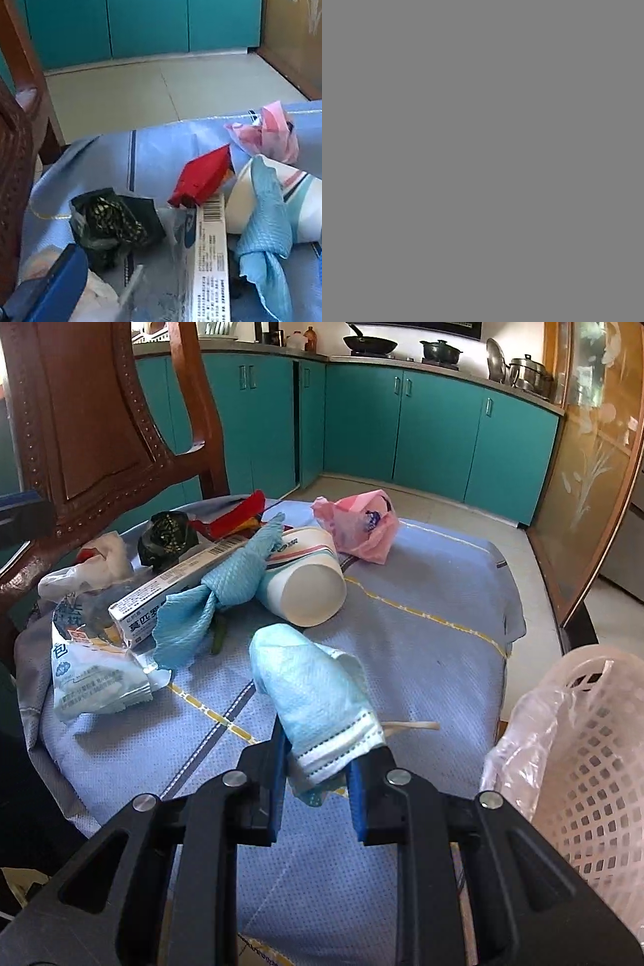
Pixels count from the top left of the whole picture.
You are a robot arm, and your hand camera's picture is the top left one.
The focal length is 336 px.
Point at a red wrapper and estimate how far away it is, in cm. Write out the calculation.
Location: (202, 175)
Edges: (168, 199), (231, 161)
Size in pixels = √((231 - 168)² + (199 - 161)²) = 74 px
Real size ≈ 6.1 cm
Distance = focal length × real size / size in pixels = 336 × 6.1 / 74 = 27.7 cm
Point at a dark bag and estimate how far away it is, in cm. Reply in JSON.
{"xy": [107, 226], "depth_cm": 25.4}
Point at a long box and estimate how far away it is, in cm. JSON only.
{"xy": [207, 277], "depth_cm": 21.6}
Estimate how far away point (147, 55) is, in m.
1.74
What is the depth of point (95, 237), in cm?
24.9
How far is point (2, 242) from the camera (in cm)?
18.9
